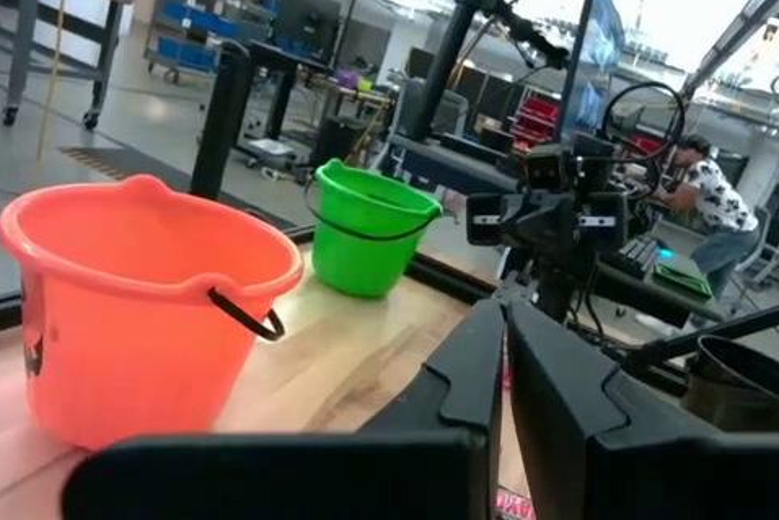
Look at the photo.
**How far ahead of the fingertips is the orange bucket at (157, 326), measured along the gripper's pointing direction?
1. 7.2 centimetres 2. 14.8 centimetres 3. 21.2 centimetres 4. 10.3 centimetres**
2

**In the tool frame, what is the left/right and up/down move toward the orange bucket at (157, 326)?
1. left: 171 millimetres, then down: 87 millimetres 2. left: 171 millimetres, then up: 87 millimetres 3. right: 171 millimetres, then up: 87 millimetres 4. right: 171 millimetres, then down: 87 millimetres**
1

